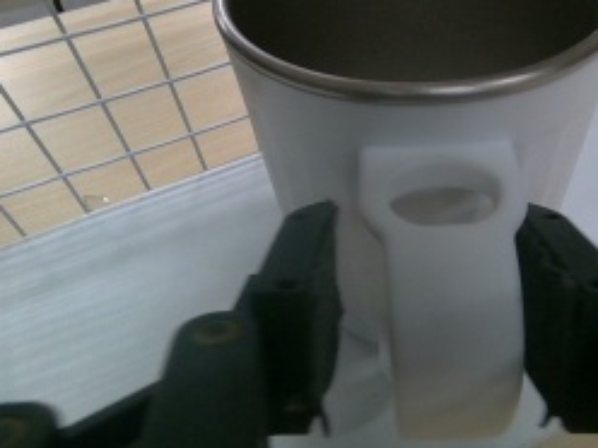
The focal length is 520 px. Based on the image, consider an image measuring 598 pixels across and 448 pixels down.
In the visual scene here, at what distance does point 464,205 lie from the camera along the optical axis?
9.4 centimetres

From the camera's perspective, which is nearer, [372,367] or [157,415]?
[157,415]

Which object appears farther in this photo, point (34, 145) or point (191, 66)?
point (191, 66)

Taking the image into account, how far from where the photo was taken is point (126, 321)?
0.613ft

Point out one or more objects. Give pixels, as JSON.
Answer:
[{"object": "mug", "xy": [428, 104]}]

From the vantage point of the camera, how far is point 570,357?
7.0 centimetres

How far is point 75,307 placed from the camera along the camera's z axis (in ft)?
0.64

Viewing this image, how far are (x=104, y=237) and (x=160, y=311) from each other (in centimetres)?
4.5

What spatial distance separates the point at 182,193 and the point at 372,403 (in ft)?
0.38

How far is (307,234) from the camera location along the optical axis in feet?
0.29

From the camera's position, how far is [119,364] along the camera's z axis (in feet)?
0.58

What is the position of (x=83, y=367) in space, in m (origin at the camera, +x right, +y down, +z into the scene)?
(-0.068, 0.046, 0.179)

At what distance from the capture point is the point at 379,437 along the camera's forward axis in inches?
5.81

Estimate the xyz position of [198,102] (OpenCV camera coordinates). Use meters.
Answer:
(-0.051, -0.064, 0.281)

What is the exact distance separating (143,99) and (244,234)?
12.7 centimetres

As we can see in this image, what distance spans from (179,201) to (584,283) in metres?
0.18

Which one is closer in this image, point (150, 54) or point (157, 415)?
point (157, 415)

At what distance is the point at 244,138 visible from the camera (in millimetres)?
252
